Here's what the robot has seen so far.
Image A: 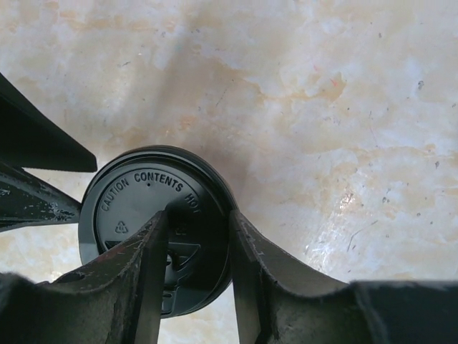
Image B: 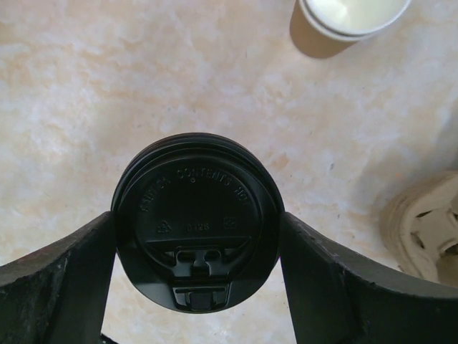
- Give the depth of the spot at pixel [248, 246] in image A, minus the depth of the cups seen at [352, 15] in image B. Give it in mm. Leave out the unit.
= -150
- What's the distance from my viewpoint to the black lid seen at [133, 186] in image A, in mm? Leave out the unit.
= 148
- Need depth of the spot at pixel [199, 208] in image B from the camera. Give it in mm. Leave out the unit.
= 140
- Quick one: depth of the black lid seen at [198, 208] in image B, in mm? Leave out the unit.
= 140
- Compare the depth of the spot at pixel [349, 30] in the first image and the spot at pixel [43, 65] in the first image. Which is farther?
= spot at pixel [43, 65] in the first image
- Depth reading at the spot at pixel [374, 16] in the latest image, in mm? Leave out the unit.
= 249
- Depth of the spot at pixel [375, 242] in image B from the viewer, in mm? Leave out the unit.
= 359
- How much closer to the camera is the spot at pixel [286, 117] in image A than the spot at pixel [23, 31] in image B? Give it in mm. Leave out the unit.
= 101
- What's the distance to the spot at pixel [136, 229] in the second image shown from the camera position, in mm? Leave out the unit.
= 141
